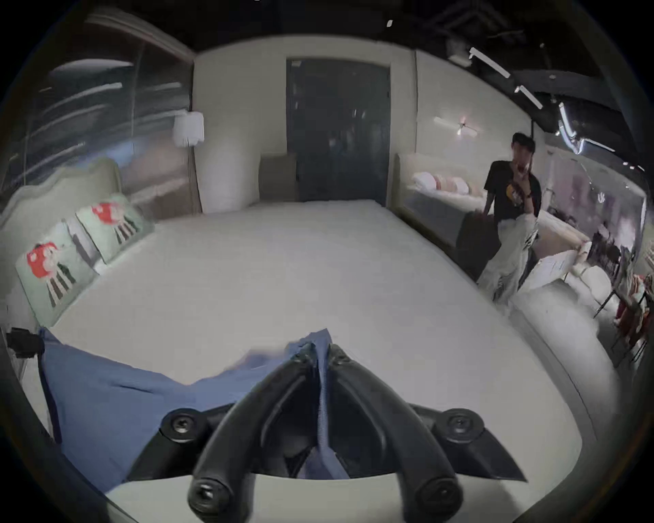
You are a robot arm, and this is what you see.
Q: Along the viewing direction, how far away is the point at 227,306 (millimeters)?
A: 375
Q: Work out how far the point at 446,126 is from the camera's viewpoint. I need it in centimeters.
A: 217.3
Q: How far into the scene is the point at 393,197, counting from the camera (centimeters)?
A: 270.7
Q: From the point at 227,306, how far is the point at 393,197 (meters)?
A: 2.838
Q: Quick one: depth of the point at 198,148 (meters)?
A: 1.994
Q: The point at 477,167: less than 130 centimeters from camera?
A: No.
